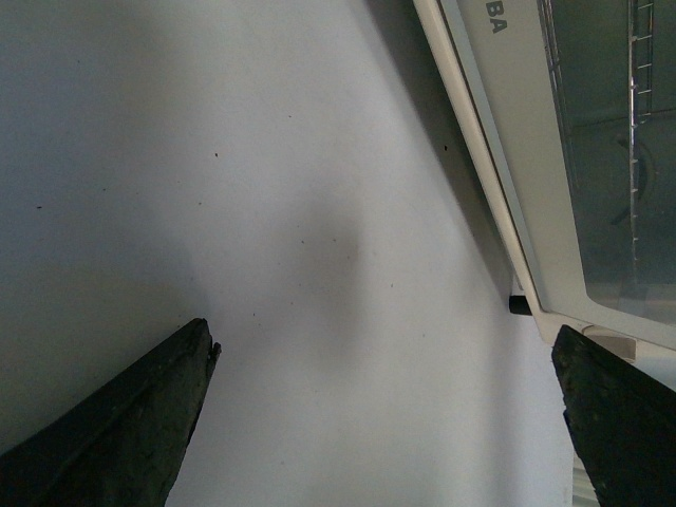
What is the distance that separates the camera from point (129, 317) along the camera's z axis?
8.7 centimetres

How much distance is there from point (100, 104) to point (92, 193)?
1.9cm

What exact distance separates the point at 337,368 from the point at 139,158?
0.094 metres

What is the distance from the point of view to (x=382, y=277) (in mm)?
181

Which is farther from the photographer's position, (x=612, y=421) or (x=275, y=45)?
(x=275, y=45)

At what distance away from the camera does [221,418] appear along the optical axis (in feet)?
0.345

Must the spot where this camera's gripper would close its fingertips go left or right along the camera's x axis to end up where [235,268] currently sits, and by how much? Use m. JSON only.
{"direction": "left", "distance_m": 0.037}

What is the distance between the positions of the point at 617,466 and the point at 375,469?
106mm

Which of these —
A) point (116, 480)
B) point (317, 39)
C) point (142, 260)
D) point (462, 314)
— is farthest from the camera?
point (462, 314)

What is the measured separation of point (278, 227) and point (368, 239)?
54 millimetres

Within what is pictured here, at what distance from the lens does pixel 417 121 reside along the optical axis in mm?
221

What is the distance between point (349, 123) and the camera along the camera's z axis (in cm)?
16.4

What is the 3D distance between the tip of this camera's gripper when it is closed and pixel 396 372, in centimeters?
9.2

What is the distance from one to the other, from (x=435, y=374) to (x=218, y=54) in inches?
7.17

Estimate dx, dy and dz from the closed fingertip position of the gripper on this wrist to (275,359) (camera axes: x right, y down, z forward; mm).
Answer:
(-28, 11, 21)

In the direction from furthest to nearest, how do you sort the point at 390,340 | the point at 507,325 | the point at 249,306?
the point at 507,325, the point at 390,340, the point at 249,306

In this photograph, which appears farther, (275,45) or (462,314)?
(462,314)

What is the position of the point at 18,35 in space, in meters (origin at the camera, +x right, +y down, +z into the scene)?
(-0.056, -0.039, 0.074)

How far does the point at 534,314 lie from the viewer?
291mm

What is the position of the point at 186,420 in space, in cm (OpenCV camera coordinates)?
(-3.1, 3.3, 8.7)

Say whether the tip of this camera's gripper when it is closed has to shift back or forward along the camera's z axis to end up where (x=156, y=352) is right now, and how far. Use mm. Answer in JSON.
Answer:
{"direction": "back", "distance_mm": 20}

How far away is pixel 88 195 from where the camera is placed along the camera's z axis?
0.268 ft

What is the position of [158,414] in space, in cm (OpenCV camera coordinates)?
(-3.2, 2.8, 7.6)

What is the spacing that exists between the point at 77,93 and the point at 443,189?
0.201 m

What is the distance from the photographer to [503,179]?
0.213 meters

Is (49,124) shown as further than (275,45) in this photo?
No

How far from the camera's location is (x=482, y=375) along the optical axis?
29.2 cm
